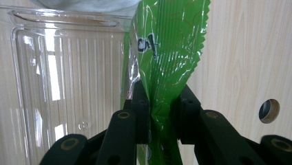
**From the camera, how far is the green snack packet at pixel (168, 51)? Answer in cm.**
Approximately 6.6 cm.

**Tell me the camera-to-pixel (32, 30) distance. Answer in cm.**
Approximately 17.6 cm.

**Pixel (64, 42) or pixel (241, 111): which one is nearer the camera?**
Pixel (64, 42).

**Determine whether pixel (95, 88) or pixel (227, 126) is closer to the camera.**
Pixel (227, 126).

